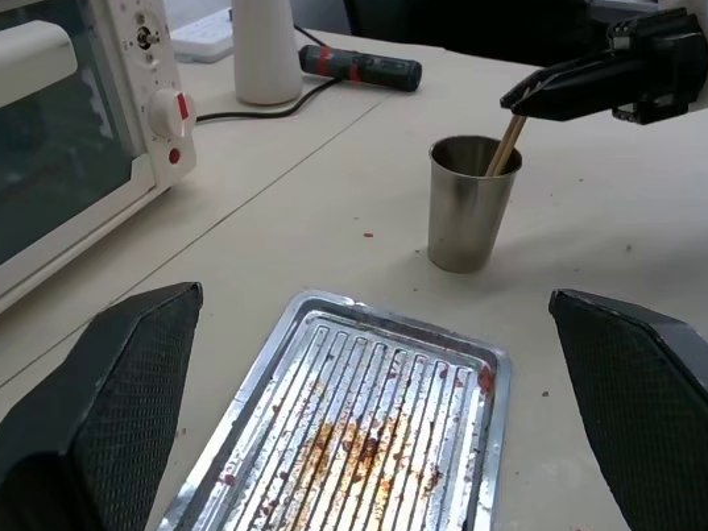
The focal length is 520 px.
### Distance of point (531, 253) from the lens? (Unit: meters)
0.385 meters

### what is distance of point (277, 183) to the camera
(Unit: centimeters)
46.7 centimeters

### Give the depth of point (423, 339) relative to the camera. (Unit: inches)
12.3 inches

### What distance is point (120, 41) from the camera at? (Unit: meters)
0.334 meters

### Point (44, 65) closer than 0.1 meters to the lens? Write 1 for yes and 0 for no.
0

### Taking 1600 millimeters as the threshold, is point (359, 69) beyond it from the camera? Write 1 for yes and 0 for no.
0

